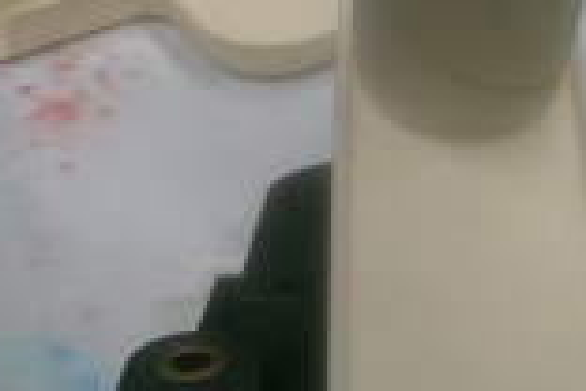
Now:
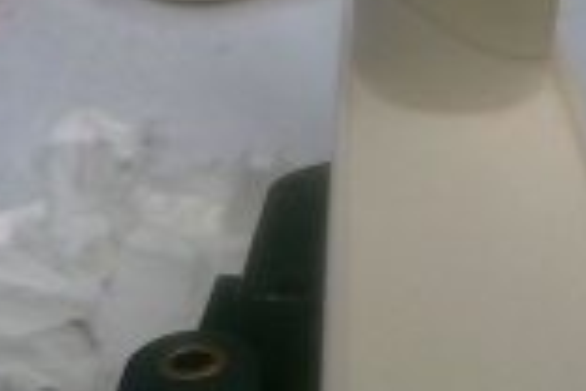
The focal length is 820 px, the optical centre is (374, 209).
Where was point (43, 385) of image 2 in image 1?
out of view
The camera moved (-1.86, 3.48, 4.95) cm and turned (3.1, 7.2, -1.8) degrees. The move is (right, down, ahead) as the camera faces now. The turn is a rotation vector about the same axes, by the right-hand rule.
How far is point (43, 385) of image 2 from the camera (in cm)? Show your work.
In image 1: out of view, so can't triangulate
Estimated depth ≈ 17.3 cm
